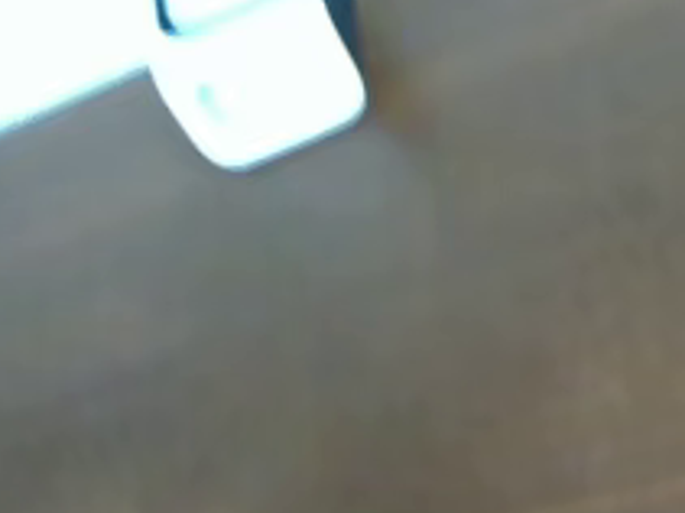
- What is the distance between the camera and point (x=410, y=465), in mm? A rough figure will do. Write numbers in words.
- Three hundred sixty-one millimetres
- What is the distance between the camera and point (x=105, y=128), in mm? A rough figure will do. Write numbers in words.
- Six hundred fifty-three millimetres
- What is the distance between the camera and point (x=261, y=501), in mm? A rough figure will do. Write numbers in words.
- Three hundred eighty-six millimetres
